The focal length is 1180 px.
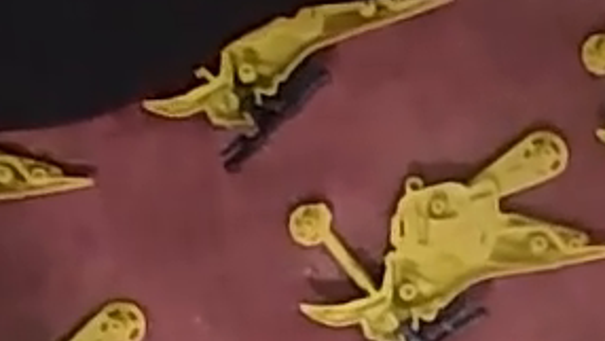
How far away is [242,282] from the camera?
410 millimetres

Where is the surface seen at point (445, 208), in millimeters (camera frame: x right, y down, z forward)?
(49, 13, 400)

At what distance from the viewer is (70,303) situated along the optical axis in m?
0.414

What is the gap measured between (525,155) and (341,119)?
6.5 cm

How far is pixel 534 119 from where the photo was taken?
1.348 ft

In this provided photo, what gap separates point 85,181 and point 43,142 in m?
0.022

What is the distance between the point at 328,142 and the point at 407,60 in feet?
0.132

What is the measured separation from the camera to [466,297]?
1.296 ft

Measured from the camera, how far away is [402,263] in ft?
1.319

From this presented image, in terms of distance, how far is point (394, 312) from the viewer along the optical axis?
1.303 feet

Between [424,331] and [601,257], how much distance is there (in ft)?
0.218

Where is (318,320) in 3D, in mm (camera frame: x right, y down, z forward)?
(5, 51, 400)

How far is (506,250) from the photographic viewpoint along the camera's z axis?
400 mm

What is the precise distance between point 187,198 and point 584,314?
0.144m

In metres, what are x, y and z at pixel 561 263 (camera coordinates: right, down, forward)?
(0.089, 0.032, 0.397)

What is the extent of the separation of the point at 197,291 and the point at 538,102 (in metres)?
0.136

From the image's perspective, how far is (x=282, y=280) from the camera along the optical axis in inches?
16.14

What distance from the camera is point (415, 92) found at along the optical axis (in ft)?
1.364
